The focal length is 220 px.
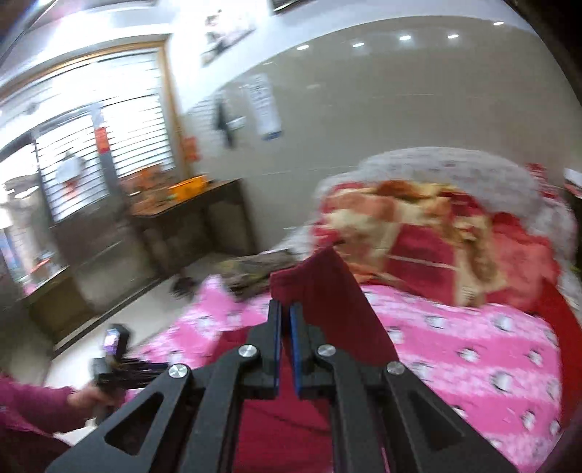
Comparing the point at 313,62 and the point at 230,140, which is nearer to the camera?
the point at 313,62

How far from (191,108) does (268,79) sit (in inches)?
43.77

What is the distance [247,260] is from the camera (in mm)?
718

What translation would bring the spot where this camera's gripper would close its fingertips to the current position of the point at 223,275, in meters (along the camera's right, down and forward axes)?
(-0.173, 0.043, 0.515)

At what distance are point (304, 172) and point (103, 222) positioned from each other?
6.484 ft

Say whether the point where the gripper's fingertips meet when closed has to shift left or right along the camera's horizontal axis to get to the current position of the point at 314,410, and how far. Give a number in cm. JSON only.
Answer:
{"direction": "right", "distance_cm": 5.5}

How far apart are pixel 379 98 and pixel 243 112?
1076mm

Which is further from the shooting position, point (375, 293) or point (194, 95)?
point (194, 95)

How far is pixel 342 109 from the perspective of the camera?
1.069 m

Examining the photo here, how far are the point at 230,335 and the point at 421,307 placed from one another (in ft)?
1.578

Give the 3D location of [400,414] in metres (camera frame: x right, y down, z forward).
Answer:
(0.038, 0.053, 0.048)

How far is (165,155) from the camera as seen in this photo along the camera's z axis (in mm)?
2129

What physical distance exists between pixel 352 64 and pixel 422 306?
124.3 centimetres

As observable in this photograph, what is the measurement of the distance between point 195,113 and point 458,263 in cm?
245.7

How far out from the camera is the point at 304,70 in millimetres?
1069

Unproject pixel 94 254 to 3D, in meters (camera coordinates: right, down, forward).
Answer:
(-1.903, 0.058, 1.675)

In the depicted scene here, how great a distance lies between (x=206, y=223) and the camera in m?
2.615

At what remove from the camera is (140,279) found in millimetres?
2099

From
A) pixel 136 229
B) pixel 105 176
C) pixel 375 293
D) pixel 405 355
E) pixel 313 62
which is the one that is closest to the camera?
pixel 405 355

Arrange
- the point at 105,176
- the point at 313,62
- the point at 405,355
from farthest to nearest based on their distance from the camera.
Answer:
the point at 105,176 → the point at 313,62 → the point at 405,355

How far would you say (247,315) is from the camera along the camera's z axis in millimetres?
549

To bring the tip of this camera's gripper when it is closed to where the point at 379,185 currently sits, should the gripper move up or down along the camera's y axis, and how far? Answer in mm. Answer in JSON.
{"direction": "up", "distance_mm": 278}

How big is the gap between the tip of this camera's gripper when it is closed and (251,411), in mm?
361

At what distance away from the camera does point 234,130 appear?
1.679 m

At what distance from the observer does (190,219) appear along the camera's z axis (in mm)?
2458

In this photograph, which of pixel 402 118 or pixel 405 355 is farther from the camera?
pixel 402 118

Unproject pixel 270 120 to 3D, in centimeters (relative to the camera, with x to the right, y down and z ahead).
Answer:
(-7.7, -92.6, 142.0)
